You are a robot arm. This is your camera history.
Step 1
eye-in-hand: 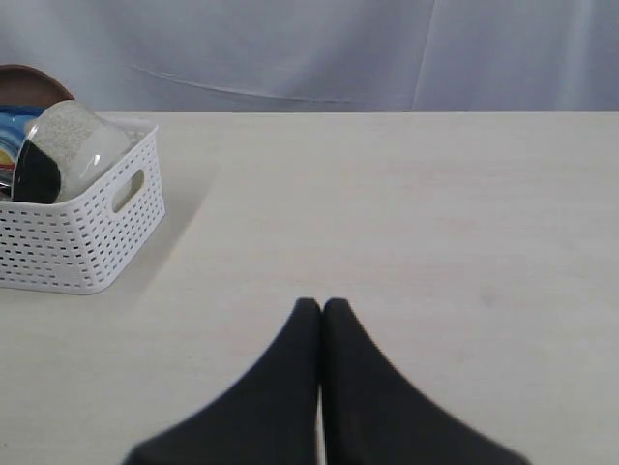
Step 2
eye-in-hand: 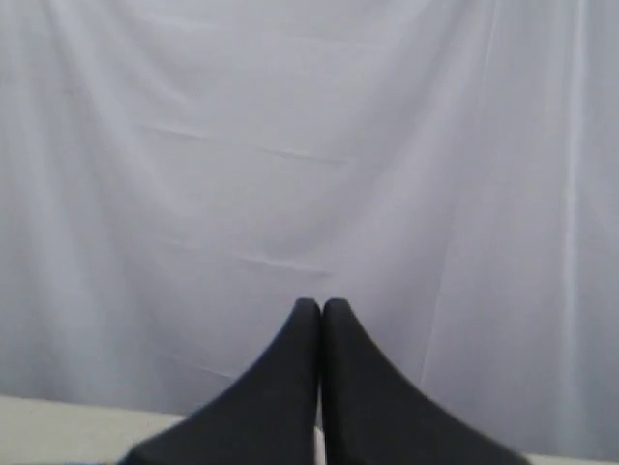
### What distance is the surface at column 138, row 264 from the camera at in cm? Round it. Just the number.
103

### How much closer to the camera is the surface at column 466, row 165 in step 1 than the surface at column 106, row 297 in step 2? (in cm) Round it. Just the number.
51

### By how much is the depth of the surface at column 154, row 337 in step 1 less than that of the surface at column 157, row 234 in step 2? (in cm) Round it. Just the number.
67

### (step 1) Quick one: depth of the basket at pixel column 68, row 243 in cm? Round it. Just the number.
35

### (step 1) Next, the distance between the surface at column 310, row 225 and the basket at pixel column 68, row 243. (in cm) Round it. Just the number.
21

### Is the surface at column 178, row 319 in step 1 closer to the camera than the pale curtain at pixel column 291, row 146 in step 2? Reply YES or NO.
YES

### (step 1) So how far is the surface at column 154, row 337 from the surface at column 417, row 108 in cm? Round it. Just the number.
81

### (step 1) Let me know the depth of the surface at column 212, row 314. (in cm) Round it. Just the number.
36

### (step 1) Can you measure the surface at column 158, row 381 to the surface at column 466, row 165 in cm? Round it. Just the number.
39

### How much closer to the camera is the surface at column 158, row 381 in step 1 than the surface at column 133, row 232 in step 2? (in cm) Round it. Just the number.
70

